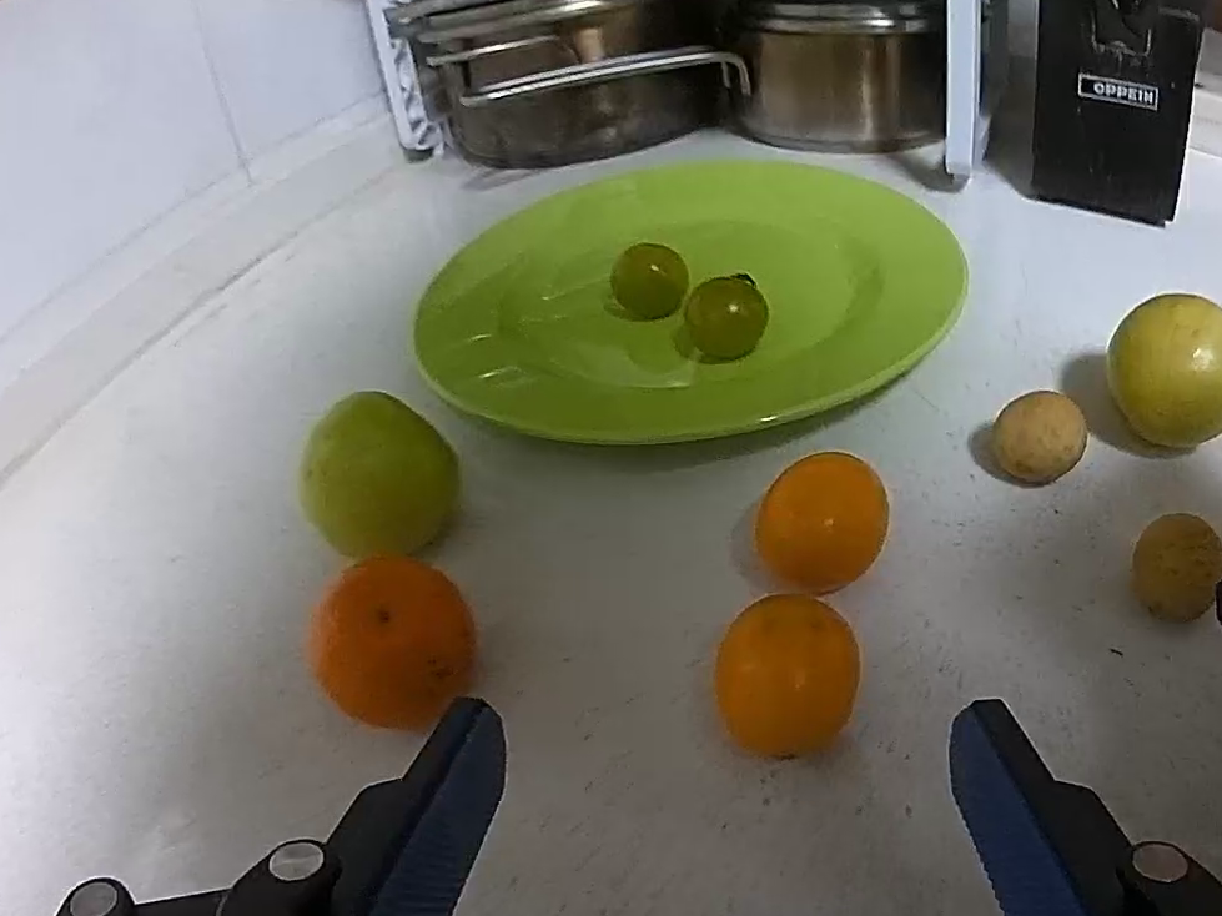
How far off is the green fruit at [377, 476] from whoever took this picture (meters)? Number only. 0.192
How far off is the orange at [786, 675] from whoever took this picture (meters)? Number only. 0.149
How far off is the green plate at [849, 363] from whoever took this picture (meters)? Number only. 0.241
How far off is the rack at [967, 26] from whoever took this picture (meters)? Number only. 0.293
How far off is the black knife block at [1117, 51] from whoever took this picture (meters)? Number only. 0.293
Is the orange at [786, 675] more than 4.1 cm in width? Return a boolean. False
